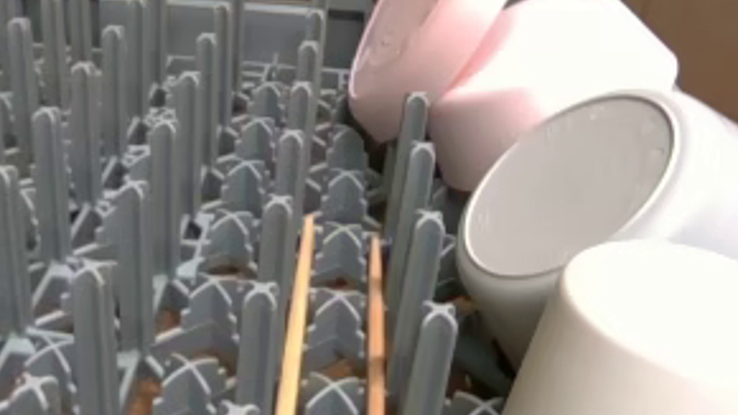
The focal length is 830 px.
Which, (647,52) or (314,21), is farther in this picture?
(314,21)

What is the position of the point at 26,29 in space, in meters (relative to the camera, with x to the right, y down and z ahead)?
(-0.200, -0.105, 0.455)

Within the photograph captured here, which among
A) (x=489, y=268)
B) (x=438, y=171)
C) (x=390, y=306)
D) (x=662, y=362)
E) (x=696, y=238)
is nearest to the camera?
(x=662, y=362)

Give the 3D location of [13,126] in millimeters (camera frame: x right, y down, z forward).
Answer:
(-203, -47, 448)

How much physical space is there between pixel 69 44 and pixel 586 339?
45.8cm

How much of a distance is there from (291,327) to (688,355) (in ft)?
0.58

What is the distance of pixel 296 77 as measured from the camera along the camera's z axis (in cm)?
55.6

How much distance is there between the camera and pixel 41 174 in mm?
348

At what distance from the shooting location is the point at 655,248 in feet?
0.76

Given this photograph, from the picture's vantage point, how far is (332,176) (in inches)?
17.52

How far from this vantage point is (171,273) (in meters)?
0.37

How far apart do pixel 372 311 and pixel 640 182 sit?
122mm

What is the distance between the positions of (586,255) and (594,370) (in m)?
0.04

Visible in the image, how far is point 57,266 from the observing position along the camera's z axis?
0.37 meters

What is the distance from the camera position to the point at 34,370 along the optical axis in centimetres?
28.9

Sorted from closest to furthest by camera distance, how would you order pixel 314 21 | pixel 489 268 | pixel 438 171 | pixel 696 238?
pixel 696 238
pixel 489 268
pixel 438 171
pixel 314 21

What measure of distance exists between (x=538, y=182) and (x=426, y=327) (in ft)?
0.31

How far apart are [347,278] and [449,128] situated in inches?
3.32

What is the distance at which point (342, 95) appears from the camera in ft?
1.70

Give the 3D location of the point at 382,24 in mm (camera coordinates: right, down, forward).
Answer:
(6, -106, 489)

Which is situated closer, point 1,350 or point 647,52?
point 1,350

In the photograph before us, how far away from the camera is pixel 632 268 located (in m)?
0.22

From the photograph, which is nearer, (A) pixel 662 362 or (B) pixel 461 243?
(A) pixel 662 362
